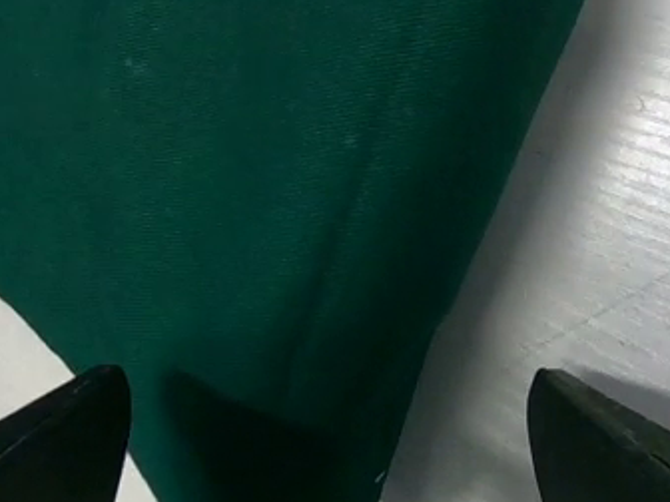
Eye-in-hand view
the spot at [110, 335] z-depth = 18 centimetres.
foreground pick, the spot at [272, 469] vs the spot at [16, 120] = The spot at [272, 469].
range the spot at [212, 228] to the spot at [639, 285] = 8 centimetres.
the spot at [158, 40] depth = 17 centimetres.
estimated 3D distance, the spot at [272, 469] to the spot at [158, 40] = 9 centimetres.
